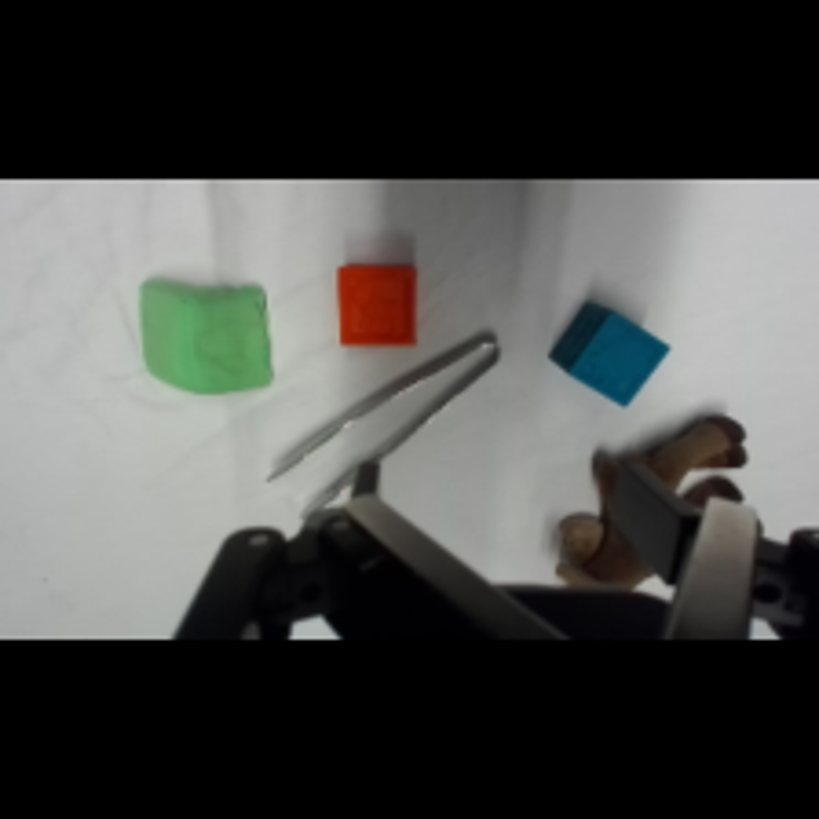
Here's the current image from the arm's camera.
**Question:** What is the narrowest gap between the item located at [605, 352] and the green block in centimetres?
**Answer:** 23.3 centimeters

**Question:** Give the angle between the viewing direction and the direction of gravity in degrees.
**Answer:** 18 deg

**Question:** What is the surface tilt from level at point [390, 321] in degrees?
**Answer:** 2 deg

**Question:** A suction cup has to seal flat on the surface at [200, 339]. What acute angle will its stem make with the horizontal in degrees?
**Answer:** 62 deg

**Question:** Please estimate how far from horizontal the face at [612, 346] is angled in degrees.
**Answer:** 3 deg

